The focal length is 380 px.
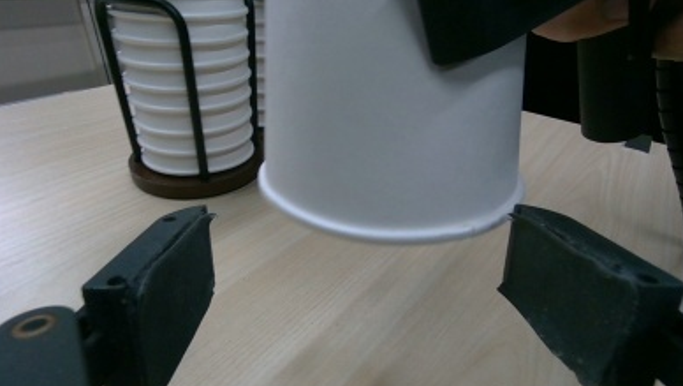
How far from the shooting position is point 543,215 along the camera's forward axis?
0.090 metres

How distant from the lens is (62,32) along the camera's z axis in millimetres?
1312

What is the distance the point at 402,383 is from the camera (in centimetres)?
16.1

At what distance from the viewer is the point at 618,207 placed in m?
0.286

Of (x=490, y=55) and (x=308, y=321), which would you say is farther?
(x=308, y=321)

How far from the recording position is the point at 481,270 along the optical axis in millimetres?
222

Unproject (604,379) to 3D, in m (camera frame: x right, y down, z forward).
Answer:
(0.046, 0.032, 0.067)

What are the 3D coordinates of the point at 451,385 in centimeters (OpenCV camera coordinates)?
(4.6, 8.1, 16.1)

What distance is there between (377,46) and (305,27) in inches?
0.69

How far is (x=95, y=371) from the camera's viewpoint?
0.061 meters

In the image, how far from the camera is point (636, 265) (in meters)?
0.067

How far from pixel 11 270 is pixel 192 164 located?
4.64 inches

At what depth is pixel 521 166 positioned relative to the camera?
0.332 metres

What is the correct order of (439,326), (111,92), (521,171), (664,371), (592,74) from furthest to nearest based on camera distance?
1. (111,92)
2. (521,171)
3. (439,326)
4. (592,74)
5. (664,371)

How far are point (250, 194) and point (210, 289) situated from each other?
0.616 ft

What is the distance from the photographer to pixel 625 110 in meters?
0.165

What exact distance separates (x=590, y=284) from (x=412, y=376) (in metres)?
0.113

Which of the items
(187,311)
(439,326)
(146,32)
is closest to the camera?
(187,311)

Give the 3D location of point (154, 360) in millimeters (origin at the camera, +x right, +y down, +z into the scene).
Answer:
(-34, 31, 68)

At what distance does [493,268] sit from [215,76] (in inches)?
8.19

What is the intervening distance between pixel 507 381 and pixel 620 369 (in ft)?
0.372

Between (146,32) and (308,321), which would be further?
(146,32)

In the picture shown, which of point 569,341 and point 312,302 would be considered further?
point 312,302
